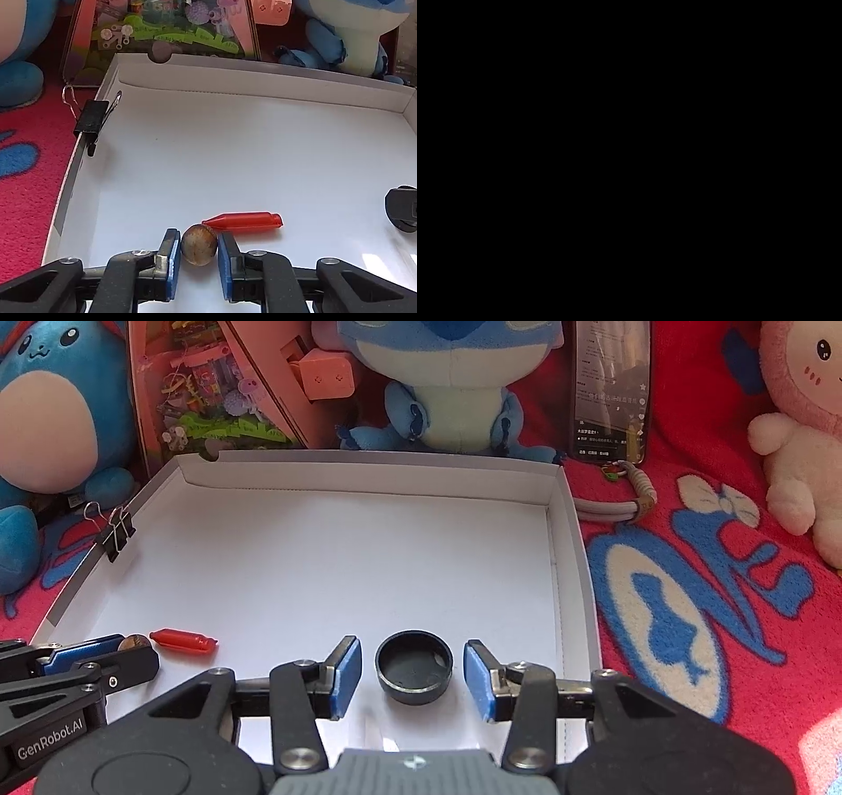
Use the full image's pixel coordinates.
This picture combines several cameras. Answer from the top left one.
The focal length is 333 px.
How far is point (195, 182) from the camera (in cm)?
21.1
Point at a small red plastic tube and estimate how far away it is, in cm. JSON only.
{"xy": [243, 222], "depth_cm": 18.1}
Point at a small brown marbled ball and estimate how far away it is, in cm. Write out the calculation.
Pixel: (199, 246)
Edge pixels: (199, 224), (199, 266)
Size in the image = 266 - 224 = 42 px
Real size ≈ 2.1 cm
Depth = focal length × real size / size in the image = 333 × 2.1 / 42 = 16.7 cm
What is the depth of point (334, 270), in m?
0.09
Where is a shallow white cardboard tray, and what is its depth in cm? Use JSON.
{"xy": [261, 87], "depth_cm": 28.6}
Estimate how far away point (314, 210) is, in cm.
20.7
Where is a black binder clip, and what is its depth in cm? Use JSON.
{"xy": [92, 120], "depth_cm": 19.2}
